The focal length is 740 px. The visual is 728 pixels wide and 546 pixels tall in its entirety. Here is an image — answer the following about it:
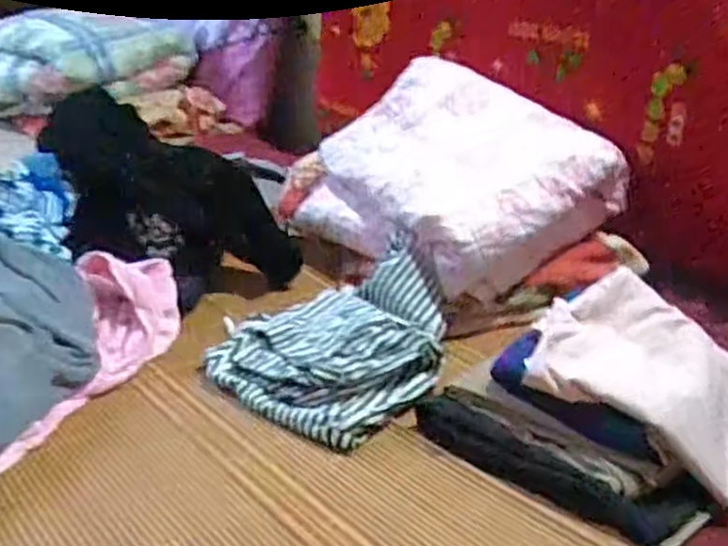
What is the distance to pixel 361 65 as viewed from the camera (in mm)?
1437

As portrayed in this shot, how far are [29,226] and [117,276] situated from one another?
0.16 meters

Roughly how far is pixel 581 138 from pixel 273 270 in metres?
0.51

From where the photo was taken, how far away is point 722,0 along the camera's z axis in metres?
0.96

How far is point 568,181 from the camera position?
1018 mm

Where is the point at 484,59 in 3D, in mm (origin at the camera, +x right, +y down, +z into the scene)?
(207, -367, 1268)

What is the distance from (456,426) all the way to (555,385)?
0.381 feet

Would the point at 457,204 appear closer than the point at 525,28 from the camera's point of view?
Yes

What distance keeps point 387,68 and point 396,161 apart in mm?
336

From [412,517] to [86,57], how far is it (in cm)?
133.3

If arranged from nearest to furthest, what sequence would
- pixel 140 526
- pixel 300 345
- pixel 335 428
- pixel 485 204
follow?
1. pixel 140 526
2. pixel 335 428
3. pixel 300 345
4. pixel 485 204

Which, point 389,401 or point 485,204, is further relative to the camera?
point 485,204

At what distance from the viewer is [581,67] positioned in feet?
3.73

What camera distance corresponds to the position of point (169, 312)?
98.8 cm

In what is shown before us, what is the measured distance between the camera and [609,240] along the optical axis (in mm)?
1056

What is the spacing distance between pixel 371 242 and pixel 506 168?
0.757ft

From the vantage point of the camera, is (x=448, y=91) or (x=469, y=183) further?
(x=448, y=91)

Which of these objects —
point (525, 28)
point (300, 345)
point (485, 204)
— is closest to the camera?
point (300, 345)

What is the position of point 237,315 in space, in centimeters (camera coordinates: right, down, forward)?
(-17.2, 5.9, 102.9)

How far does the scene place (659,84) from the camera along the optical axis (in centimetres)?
103.1

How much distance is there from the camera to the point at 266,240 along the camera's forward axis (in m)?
1.13

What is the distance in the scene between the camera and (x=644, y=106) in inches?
41.44

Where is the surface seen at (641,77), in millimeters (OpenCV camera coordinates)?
(400, -281, 1049)
